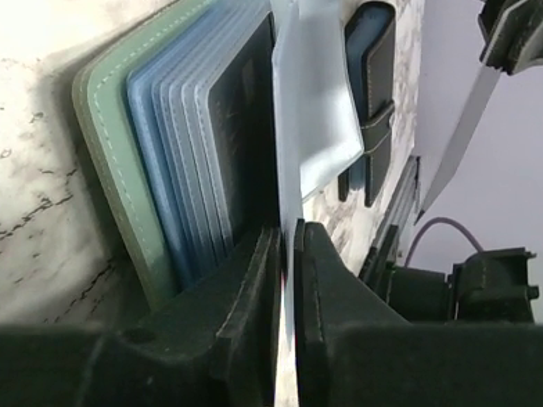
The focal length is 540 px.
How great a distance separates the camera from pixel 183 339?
0.236 ft

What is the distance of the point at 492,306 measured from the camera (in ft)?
1.524

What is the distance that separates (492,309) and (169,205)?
41.6 centimetres

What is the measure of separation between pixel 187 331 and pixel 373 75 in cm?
23.1

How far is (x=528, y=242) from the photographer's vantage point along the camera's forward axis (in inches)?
30.77

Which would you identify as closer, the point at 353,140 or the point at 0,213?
the point at 0,213

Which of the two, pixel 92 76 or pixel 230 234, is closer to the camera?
pixel 92 76

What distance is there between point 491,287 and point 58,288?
17.31 inches

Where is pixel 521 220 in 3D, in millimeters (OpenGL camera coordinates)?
(366, -26, -772)

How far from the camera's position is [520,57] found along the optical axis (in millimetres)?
193

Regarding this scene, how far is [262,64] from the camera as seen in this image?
144 mm

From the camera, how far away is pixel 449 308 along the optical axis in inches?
19.62

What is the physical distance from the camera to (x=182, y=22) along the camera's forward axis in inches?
5.03

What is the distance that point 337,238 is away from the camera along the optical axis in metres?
0.345

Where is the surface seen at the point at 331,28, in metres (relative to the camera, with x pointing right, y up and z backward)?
(0.024, 0.070, -0.211)

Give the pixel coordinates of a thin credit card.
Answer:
(471, 123)

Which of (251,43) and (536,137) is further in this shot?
(536,137)

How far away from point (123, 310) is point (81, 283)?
19mm
